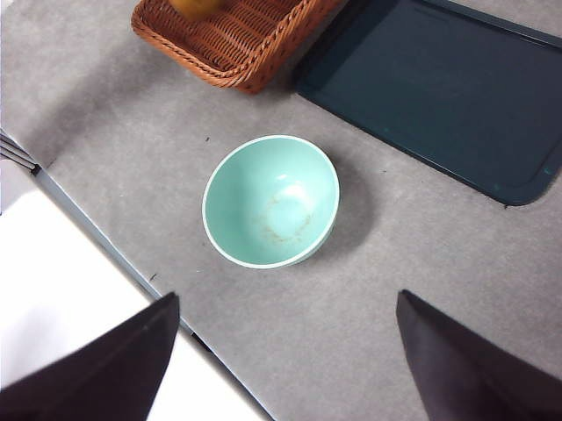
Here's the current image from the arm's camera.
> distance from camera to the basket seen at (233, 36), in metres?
Approx. 0.476 metres.
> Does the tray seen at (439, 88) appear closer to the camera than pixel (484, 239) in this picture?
No.
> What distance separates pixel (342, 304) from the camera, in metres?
Approx. 0.339 metres.
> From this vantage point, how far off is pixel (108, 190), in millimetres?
Approx. 455 millimetres.
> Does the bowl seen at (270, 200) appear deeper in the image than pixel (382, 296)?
Yes.
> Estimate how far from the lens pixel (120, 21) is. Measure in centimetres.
Approx. 55.6 centimetres.
